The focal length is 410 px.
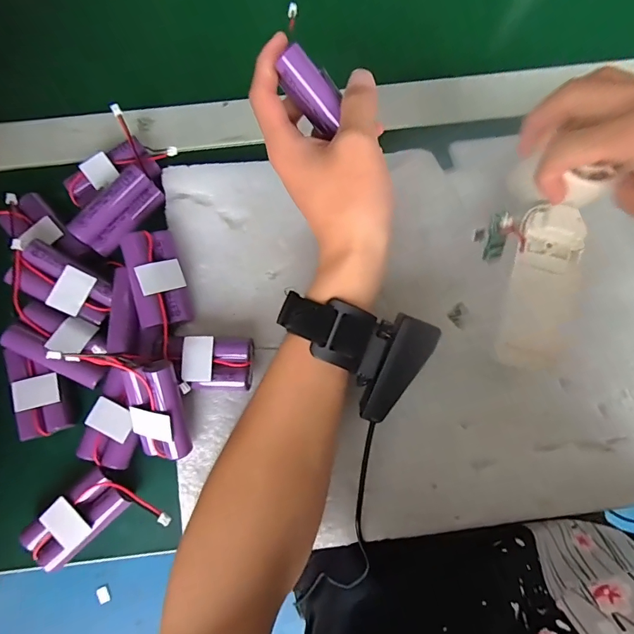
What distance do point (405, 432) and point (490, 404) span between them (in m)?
0.064

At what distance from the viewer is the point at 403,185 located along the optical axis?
1.041ft

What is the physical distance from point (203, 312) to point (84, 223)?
0.337 feet

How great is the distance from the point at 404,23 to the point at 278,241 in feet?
2.694

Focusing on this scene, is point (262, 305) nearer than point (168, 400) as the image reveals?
No

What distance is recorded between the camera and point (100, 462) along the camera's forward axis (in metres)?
0.279

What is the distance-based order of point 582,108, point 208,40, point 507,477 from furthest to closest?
point 208,40
point 507,477
point 582,108

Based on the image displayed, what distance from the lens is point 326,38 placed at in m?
0.883

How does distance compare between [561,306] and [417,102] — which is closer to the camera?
[561,306]

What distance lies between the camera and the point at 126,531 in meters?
0.290

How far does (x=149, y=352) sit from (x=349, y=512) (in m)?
0.176

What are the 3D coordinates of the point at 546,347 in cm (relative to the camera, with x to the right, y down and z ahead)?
(15.6, 2.1, 28.0)

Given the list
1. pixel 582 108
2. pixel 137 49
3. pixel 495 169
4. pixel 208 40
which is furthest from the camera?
pixel 208 40

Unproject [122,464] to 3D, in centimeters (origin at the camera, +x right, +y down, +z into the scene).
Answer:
(-13.2, 10.0, 28.0)

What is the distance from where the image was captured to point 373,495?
282mm

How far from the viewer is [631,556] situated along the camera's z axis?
0.292 meters

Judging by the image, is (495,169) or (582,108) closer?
(582,108)

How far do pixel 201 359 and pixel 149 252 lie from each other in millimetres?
82

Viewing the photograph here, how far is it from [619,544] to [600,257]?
210 mm

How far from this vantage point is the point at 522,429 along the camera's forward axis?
0.288 m

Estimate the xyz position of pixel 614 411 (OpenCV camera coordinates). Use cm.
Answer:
(20.8, 6.6, 28.9)

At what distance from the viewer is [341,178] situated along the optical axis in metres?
0.223

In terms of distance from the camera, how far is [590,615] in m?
0.208
